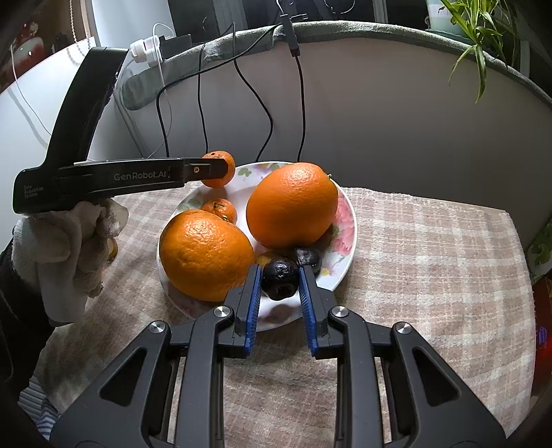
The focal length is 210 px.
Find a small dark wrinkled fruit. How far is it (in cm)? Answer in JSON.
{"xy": [280, 274], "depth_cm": 11.3}
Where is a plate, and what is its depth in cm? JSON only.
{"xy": [275, 313], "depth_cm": 12.7}
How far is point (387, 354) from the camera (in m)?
0.061
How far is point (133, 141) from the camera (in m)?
0.480
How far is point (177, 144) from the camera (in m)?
0.441
